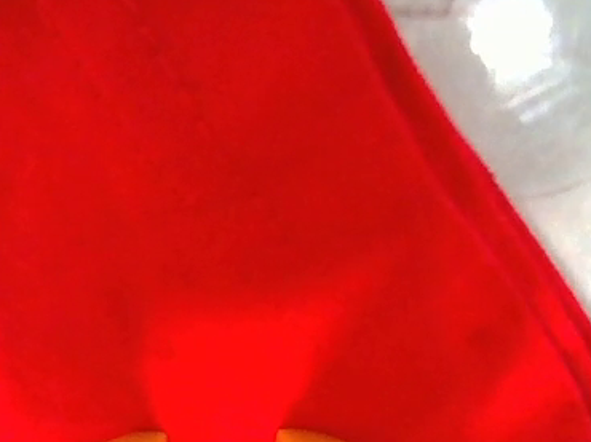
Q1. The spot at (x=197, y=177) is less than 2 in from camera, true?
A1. Nope

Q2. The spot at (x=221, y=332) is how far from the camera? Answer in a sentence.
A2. That's 2.9 in.

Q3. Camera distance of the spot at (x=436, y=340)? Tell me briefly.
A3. Somewhere near 2.9 in.

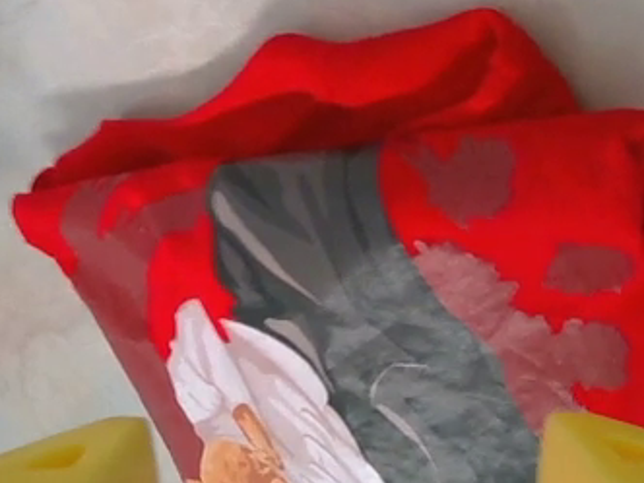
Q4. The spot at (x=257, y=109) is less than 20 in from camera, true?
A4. Yep

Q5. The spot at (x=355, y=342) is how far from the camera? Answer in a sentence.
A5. That's 7.4 in.

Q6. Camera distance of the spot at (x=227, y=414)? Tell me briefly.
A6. Somewhere near 10.2 in.

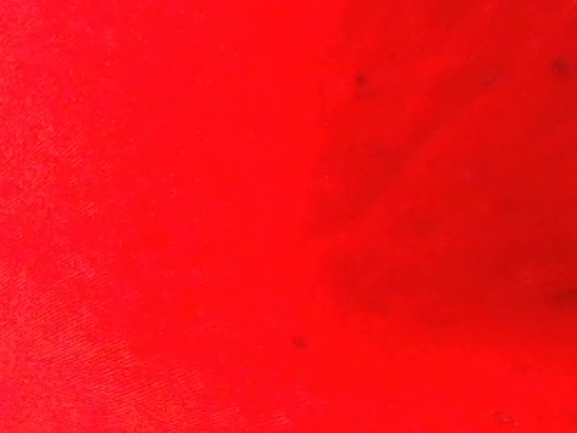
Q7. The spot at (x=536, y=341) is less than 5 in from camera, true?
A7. Yep

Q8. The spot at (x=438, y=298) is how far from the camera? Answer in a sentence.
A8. That's 3.6 in.

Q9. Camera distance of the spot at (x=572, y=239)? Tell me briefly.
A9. Somewhere near 3.1 in.

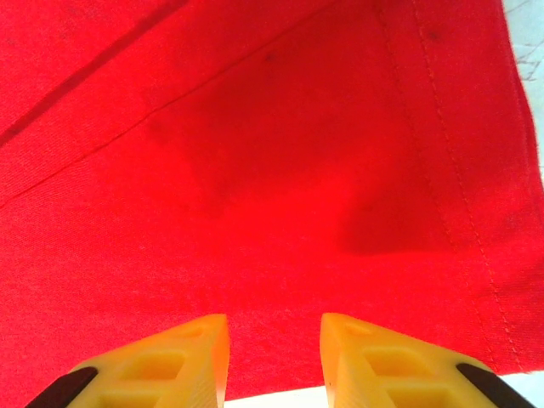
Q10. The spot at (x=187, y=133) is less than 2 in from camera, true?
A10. Nope

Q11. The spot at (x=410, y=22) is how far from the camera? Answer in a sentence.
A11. That's 2.9 in.

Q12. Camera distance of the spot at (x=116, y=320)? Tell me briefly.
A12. Somewhere near 5.6 in.

